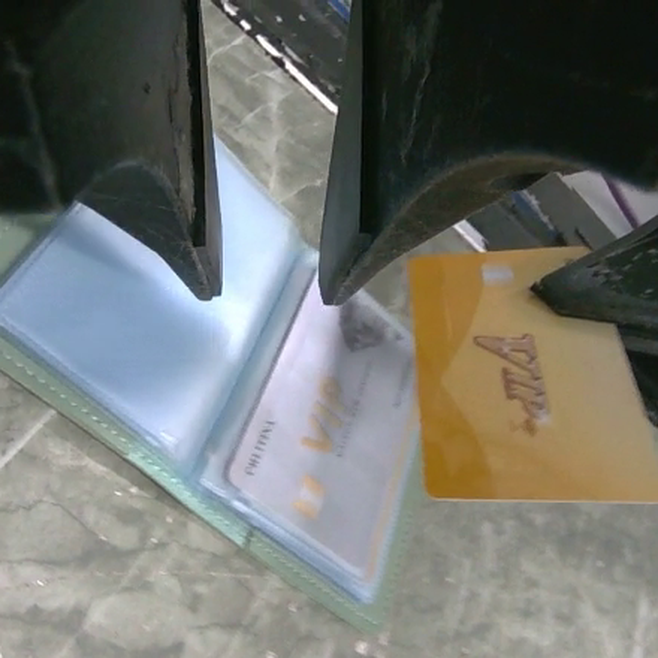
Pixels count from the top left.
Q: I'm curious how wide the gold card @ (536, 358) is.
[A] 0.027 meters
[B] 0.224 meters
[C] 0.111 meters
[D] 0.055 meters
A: D
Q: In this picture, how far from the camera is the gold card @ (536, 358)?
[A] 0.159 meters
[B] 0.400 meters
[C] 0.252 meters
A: A
